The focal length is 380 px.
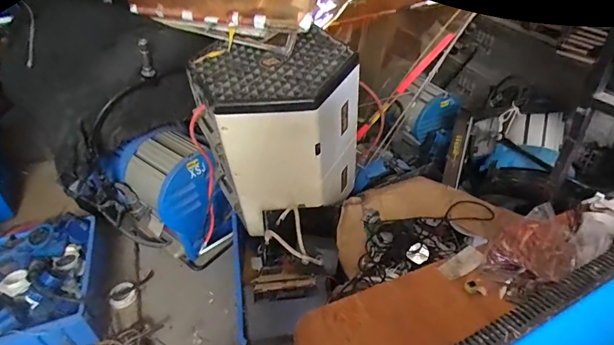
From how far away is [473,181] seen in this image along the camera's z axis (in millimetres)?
1621

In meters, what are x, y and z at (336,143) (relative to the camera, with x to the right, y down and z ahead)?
(0.090, -0.090, 1.167)

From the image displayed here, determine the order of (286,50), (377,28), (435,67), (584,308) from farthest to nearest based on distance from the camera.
(377,28)
(435,67)
(286,50)
(584,308)

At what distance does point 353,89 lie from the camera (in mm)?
1143

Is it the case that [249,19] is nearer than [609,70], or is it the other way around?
[609,70]

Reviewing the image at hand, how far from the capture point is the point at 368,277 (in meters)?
1.08

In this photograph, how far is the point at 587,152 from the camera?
1.42m

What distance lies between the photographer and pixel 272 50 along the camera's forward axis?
1.09m

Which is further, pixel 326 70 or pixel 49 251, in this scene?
pixel 49 251

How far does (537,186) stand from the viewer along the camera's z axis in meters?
1.30

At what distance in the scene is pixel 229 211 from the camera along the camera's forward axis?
1.62m

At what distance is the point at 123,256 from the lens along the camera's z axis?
5.505 feet

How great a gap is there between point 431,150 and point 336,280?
899 millimetres

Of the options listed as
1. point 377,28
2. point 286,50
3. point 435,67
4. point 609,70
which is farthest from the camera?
point 377,28

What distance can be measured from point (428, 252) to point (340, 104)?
51.8 centimetres

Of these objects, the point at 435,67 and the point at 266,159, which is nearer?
the point at 266,159

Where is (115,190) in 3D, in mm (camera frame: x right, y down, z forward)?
(-773, 72, 1521)

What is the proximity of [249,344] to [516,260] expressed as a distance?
697 millimetres

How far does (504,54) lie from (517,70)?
104mm

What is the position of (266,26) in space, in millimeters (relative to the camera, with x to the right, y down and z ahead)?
(-117, -428, 1105)

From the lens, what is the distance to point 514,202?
1.33m

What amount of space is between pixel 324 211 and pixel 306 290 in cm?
26.5

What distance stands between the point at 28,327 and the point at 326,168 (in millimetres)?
1119
